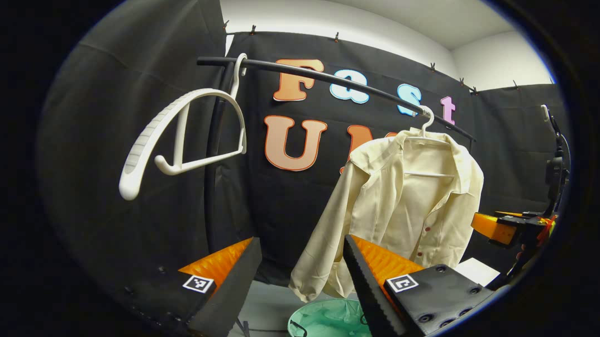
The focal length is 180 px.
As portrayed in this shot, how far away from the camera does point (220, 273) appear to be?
8.4cm

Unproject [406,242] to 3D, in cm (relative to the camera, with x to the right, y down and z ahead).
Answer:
(30.2, 24.9, 40.4)

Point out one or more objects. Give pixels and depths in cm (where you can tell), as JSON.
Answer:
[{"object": "curved black metal rail", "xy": [331, 81], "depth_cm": 29.4}, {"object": "empty white plastic hanger", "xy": [180, 139]}]

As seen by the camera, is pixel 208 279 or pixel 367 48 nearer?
pixel 208 279

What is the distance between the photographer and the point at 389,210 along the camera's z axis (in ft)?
1.314

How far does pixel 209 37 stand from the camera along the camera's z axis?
0.559m

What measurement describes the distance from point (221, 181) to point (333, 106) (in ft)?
2.608

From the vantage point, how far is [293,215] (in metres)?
1.060

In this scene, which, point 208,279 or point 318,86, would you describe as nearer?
point 208,279

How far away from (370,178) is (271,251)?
1055mm

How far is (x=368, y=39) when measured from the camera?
2.966 feet

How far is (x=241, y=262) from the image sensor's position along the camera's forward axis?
0.101 metres

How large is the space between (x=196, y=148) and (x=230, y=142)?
245mm

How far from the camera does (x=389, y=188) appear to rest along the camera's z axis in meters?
0.402

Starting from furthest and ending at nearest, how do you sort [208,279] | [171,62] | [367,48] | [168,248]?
[367,48], [168,248], [171,62], [208,279]

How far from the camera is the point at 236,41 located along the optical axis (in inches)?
32.40

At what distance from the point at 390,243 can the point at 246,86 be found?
3.616 ft

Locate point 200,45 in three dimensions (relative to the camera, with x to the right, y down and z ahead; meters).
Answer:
(-0.463, -0.625, 0.523)
